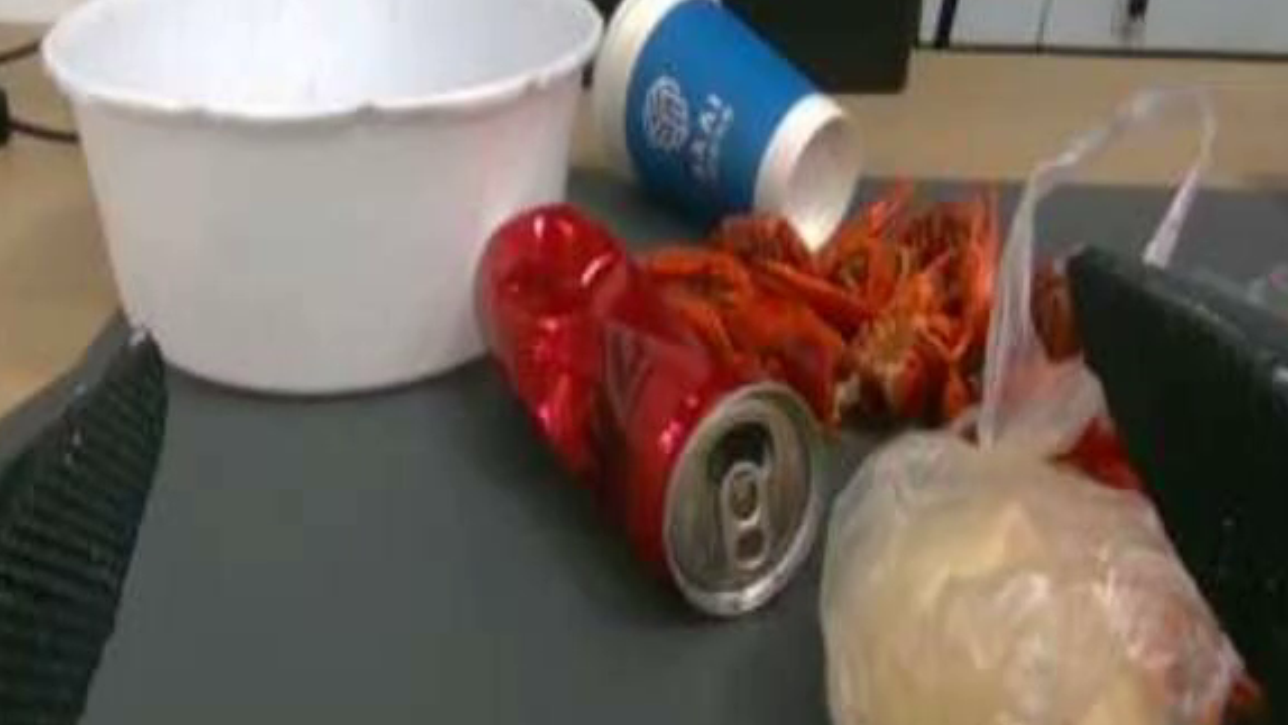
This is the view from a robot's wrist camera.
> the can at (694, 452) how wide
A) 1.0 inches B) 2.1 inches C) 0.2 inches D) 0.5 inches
B
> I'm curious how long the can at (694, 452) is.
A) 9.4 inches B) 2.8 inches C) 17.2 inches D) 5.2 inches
D
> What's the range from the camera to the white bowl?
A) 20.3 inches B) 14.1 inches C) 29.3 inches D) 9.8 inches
B
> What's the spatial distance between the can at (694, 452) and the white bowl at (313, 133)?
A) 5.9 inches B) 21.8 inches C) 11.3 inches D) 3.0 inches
A
